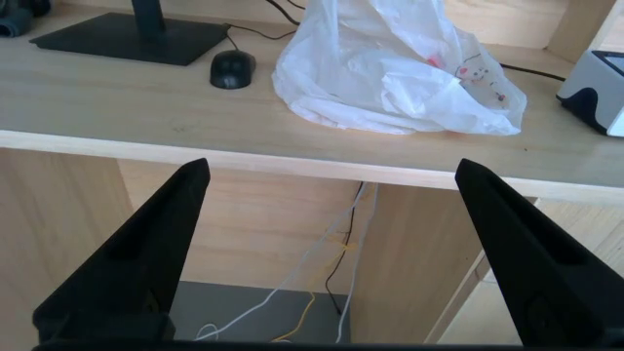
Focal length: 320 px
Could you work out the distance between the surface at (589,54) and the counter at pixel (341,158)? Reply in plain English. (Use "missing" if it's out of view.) Somewhere around 33 cm.
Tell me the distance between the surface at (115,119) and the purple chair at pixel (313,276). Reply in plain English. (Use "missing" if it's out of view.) missing
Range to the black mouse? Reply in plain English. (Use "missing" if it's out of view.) 37 cm from the camera.
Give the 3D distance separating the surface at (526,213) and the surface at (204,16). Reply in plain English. ~66 cm
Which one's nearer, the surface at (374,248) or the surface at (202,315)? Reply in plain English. Pretty sure it's the surface at (374,248).
